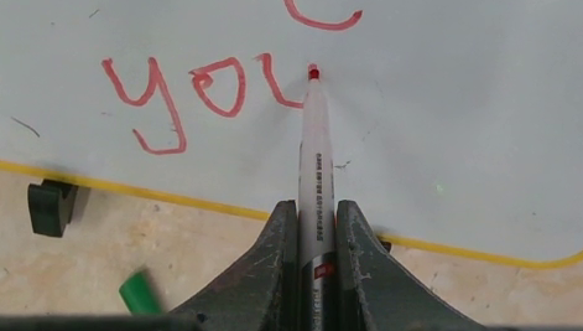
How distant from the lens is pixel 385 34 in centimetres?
17.3

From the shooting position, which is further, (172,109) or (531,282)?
(531,282)

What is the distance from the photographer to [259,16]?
0.174 metres

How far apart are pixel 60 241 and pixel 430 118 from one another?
0.192 meters

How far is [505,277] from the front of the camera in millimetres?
296

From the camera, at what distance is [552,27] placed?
0.536 ft

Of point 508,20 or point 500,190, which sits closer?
point 508,20

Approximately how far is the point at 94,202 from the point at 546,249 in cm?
22.6

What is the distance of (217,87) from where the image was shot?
0.655ft

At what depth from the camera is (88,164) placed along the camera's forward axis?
0.243 meters

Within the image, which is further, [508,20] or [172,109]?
[172,109]

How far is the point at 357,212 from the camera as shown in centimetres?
12.3

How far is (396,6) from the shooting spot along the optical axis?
0.165 meters

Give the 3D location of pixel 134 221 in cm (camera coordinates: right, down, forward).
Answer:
(-7.8, 2.8, 27.8)

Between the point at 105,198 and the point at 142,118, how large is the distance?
3.02 inches

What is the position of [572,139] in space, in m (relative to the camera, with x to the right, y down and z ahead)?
(0.110, -0.010, 0.199)

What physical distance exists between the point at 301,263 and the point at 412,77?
10.9 cm

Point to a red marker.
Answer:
(315,146)
